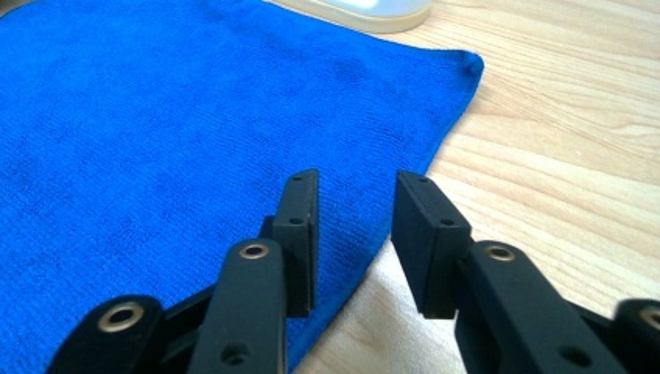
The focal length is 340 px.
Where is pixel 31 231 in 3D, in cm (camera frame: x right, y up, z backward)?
(-11.9, -1.8, -13.5)

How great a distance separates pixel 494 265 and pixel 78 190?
16.3cm

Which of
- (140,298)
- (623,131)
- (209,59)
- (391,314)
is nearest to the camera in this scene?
(140,298)

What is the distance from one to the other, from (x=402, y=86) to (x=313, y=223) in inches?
4.98

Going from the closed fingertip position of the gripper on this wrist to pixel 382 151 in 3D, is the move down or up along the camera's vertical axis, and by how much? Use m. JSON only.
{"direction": "up", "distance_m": 0.022}

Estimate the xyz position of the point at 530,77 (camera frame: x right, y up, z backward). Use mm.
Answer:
(112, 61, -188)

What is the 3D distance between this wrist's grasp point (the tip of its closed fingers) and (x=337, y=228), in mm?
25

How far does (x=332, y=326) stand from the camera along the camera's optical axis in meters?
0.116

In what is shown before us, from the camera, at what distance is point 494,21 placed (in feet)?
0.729

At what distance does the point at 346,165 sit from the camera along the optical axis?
0.152m

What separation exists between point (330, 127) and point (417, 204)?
0.092 meters

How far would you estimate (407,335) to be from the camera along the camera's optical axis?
11.4cm

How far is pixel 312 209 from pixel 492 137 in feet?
0.386

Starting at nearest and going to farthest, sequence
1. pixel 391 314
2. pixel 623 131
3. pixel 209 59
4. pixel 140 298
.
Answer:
1. pixel 140 298
2. pixel 391 314
3. pixel 623 131
4. pixel 209 59

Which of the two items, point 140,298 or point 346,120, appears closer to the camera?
point 140,298

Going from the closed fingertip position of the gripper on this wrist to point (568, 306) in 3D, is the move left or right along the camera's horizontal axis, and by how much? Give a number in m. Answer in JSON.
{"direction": "right", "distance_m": 0.031}

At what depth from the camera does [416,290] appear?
0.084 meters

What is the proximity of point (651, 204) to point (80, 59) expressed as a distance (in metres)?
0.297

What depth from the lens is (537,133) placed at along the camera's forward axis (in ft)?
0.534

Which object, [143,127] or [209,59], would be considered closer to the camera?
[143,127]

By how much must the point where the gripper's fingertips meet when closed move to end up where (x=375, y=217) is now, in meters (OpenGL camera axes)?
(0.010, -0.006, -0.024)

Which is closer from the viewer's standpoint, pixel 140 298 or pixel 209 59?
pixel 140 298

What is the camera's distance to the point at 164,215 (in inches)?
5.48

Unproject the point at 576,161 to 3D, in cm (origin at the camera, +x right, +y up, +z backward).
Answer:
(11.2, 1.2, -15.2)

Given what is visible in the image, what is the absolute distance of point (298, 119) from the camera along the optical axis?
169mm

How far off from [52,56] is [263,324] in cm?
23.5

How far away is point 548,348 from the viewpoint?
0.157 ft
